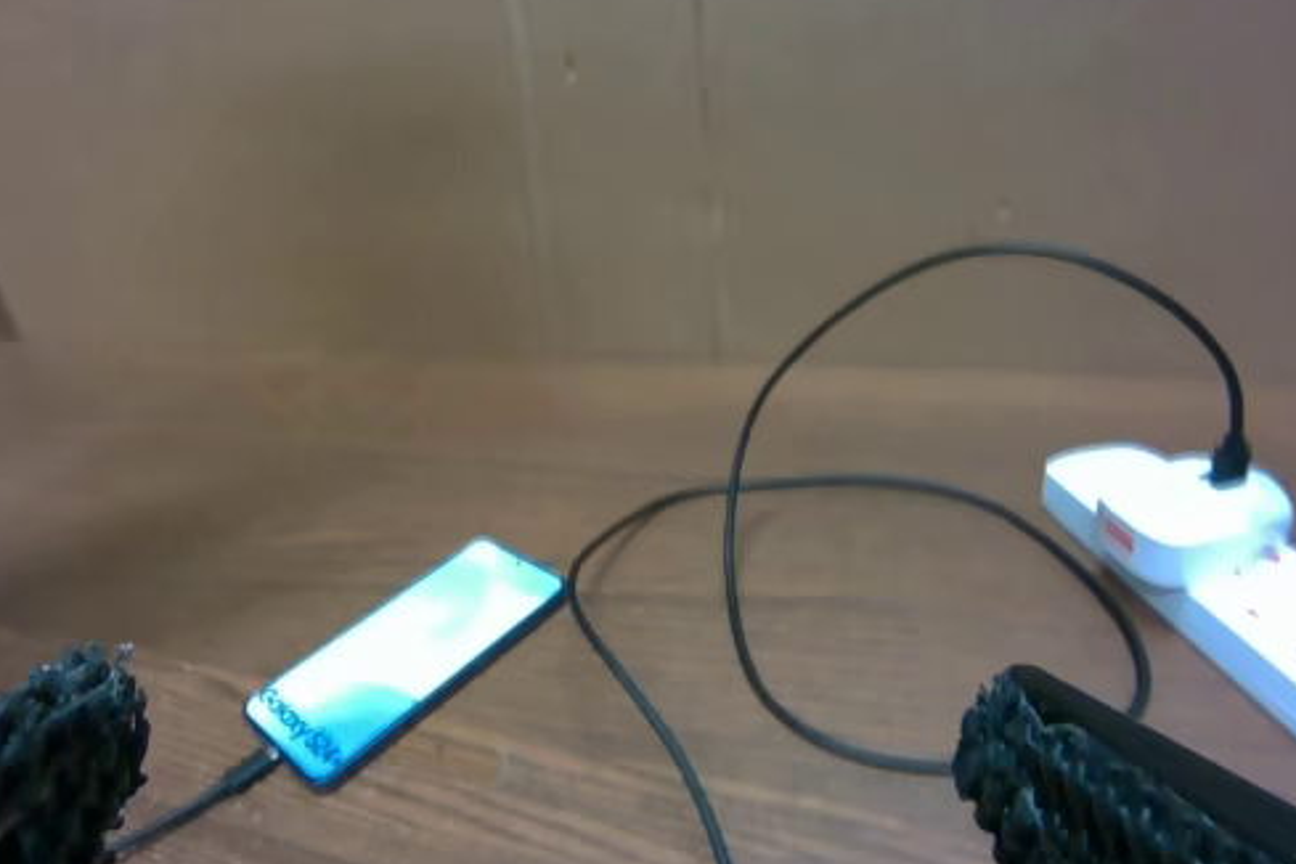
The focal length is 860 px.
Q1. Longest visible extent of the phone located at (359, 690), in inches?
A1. 6.1 in.

